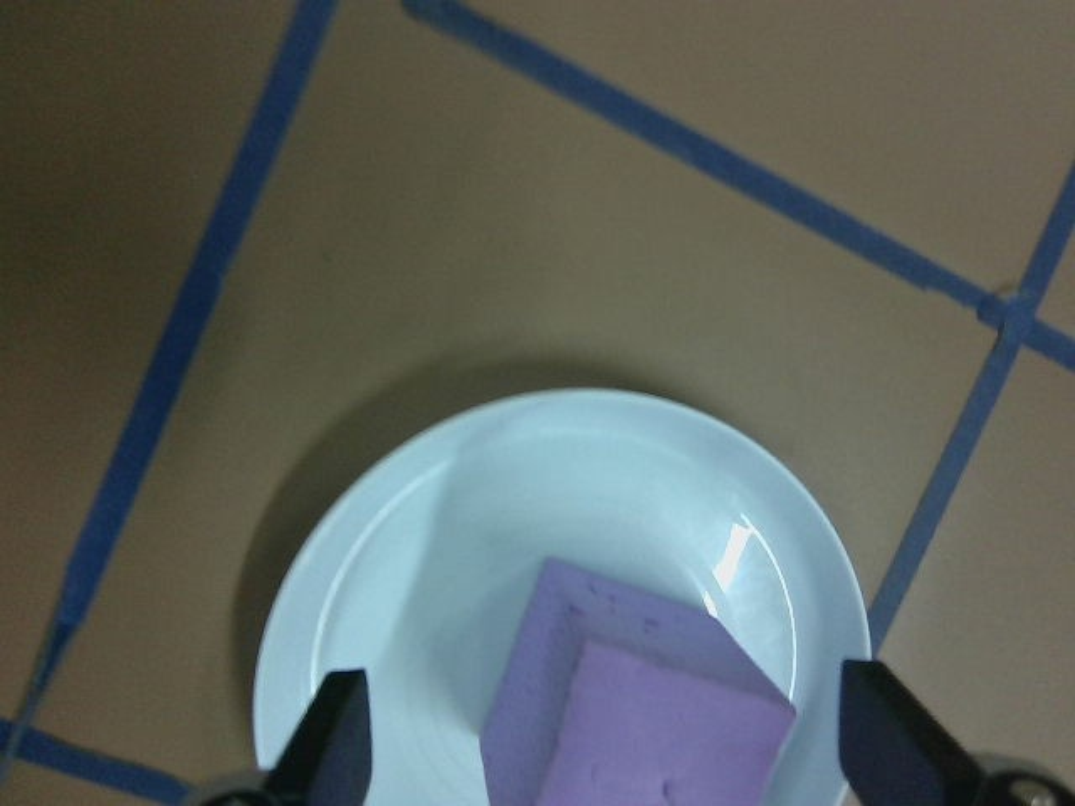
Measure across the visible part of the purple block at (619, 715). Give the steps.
True size ≈ 8.1 cm
Endpoints: (504, 674), (771, 771)
Size in the image = sqrt((771 - 504)^2 + (771 - 674)^2) = 284 px
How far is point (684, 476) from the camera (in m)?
0.246
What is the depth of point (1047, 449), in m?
0.272
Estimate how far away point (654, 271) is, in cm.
24.2
